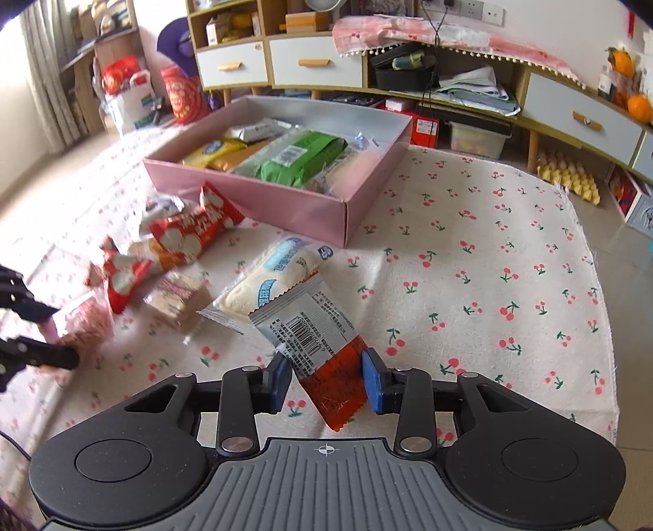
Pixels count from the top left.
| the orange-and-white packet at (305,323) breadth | 3.3 centimetres. |
